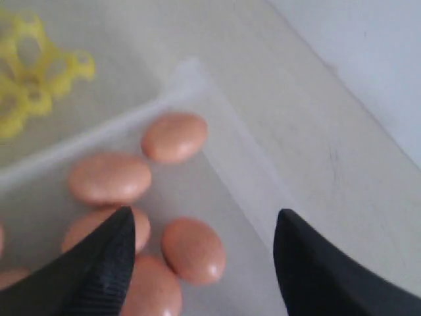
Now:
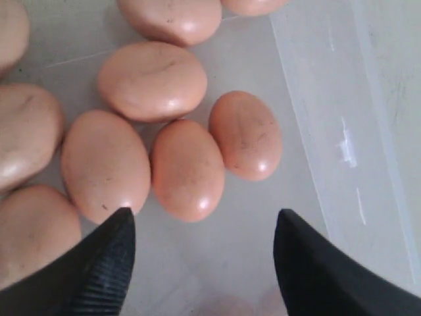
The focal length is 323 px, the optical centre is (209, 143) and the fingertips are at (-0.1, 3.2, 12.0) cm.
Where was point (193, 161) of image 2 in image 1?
[149, 291]
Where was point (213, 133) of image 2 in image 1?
[166, 257]
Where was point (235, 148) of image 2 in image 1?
[185, 265]
